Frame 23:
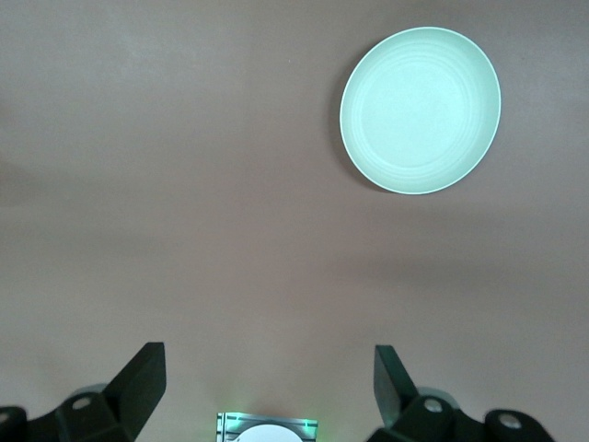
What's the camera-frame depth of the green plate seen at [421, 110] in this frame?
20in
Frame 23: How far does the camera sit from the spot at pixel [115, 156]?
21in
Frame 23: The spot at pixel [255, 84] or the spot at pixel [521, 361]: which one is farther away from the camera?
the spot at pixel [521, 361]
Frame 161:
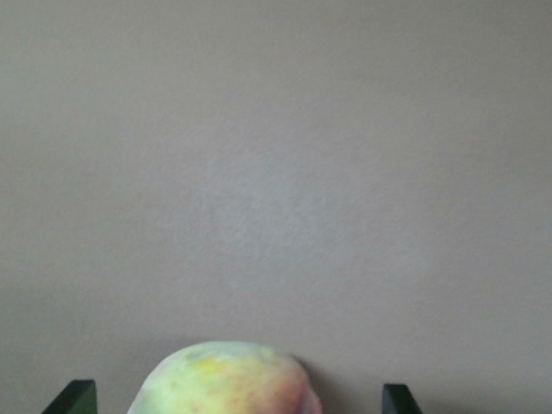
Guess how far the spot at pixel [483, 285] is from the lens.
8in
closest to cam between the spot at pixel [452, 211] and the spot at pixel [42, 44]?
the spot at pixel [452, 211]
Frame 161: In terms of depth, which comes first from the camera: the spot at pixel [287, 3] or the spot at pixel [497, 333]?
the spot at pixel [497, 333]
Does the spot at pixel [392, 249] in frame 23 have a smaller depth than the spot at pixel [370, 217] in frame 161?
no
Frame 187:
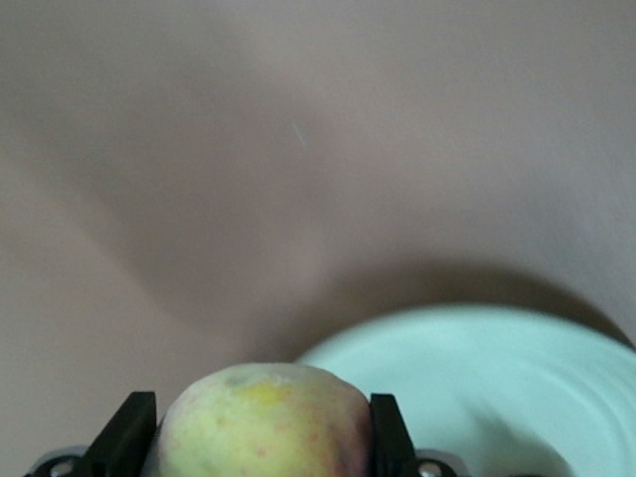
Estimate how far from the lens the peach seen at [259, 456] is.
5in
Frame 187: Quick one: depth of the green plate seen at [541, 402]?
10in
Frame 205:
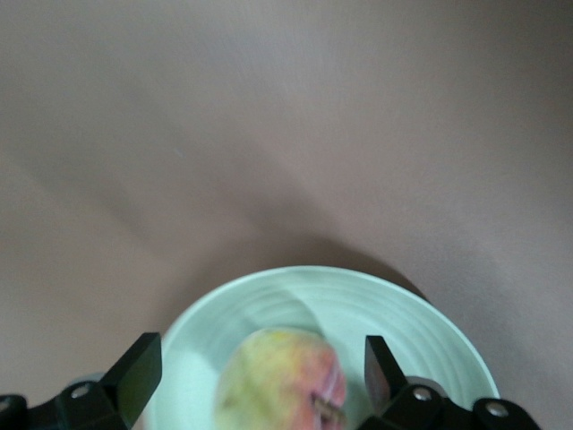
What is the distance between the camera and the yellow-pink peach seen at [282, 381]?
8in
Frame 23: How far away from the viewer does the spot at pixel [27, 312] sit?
25in
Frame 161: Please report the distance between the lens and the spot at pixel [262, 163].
9in
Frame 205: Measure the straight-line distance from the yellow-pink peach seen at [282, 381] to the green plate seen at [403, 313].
3in
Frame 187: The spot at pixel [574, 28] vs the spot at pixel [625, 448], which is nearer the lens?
the spot at pixel [574, 28]
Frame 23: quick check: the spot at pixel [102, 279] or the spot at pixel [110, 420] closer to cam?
the spot at pixel [110, 420]
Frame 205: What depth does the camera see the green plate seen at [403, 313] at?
9in
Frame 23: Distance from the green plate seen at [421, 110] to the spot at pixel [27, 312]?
29in
